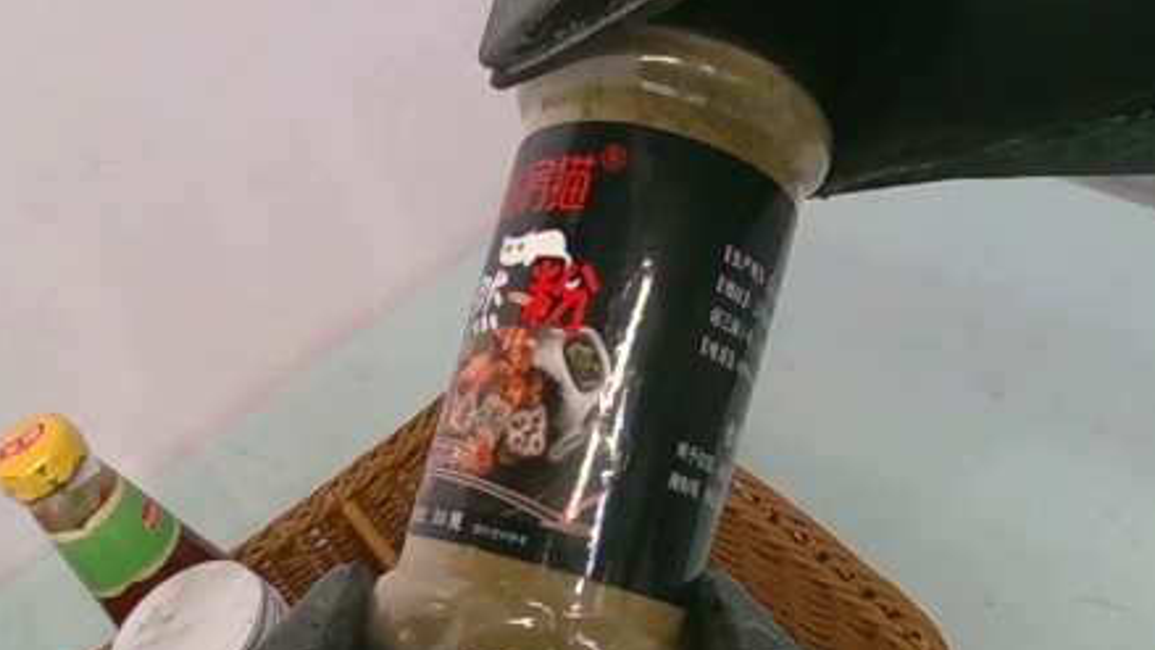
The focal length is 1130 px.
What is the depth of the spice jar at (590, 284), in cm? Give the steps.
True size ≈ 3.3 cm
Endpoints: (488, 258), (766, 330)
Size in pixels = √((766 - 488)² + (330 - 258)²) = 287 px
Depth = focal length × true size / size in pixels = 1130 × 3.3 / 287 = 13.0 cm
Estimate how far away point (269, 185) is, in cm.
67.4
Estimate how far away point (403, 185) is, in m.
0.722
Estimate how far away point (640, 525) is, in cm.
12.0
